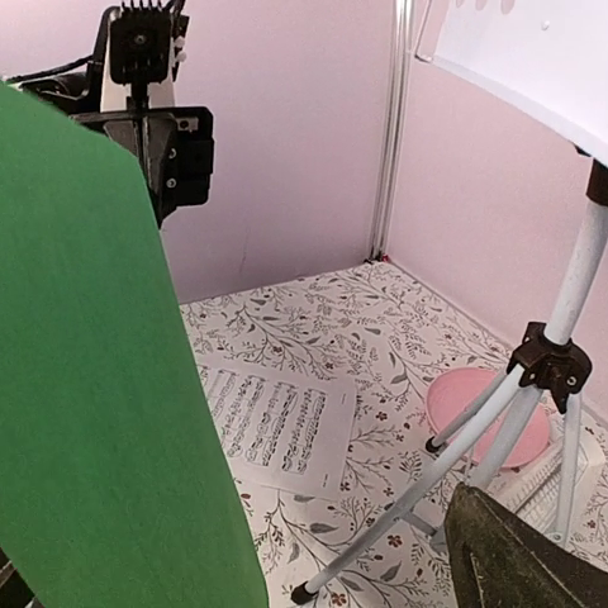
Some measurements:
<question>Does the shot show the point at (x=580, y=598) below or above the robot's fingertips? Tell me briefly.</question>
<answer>In the shot, the point at (x=580, y=598) is below the robot's fingertips.</answer>
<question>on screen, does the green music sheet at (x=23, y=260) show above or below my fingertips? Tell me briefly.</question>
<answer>In the photo, the green music sheet at (x=23, y=260) is above the fingertips.</answer>
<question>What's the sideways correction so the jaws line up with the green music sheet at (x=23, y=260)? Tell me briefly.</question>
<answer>Maybe 1.8 inches left.</answer>
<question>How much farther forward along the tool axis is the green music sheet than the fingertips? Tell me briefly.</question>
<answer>The green music sheet: 0.3 inches.</answer>
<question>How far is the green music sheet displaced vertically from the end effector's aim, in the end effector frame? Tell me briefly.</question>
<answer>Move 2.5 inches up.</answer>
